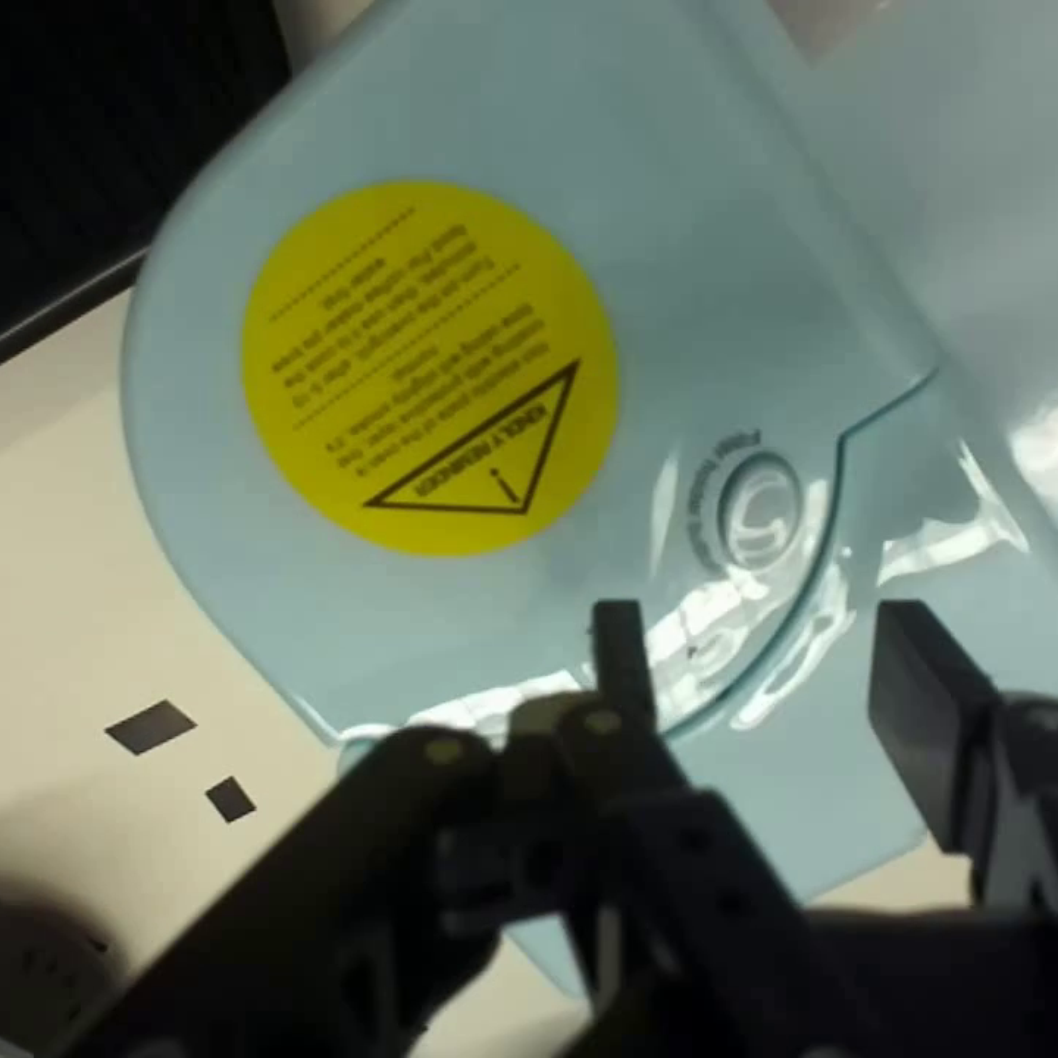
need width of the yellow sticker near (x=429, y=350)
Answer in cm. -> roughly 6 centimetres
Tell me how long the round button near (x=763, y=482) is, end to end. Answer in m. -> roughly 0.02 metres
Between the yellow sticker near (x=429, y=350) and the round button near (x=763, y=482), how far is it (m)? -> roughly 0.06 metres
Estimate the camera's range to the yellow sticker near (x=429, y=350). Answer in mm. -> roughly 180 millimetres
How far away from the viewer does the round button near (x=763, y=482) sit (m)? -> roughly 0.18 metres
